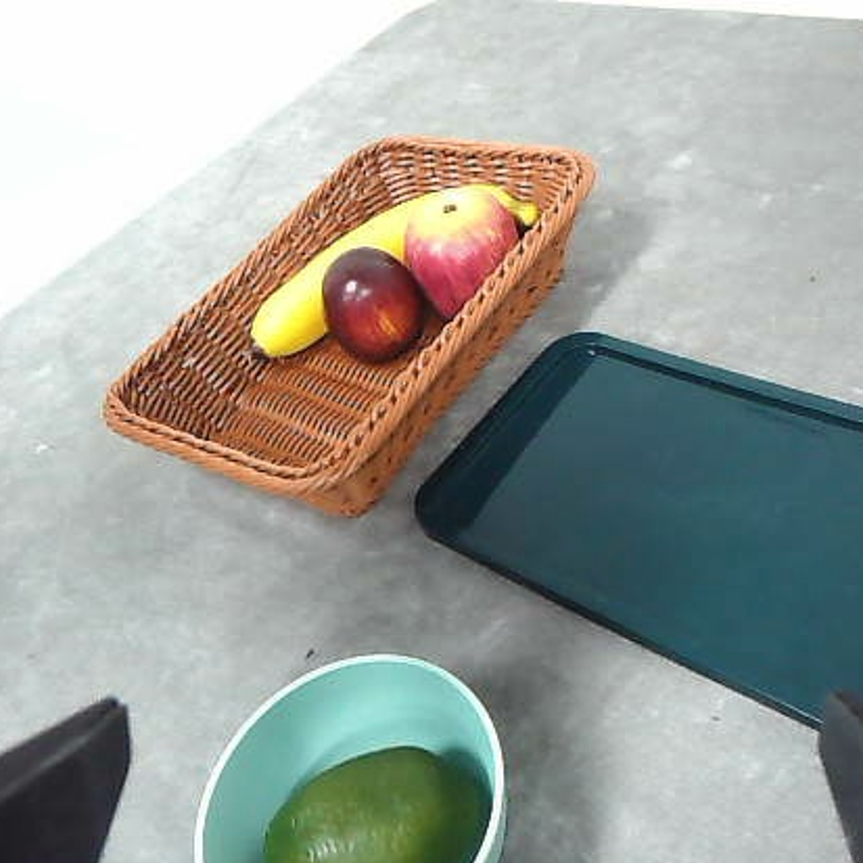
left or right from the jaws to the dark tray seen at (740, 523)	Right
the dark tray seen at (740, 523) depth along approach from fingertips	30.3 cm
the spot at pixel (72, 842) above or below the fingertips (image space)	Below
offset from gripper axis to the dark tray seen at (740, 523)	Right 12.5 cm and down 9.9 cm
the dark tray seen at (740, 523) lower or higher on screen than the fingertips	Higher
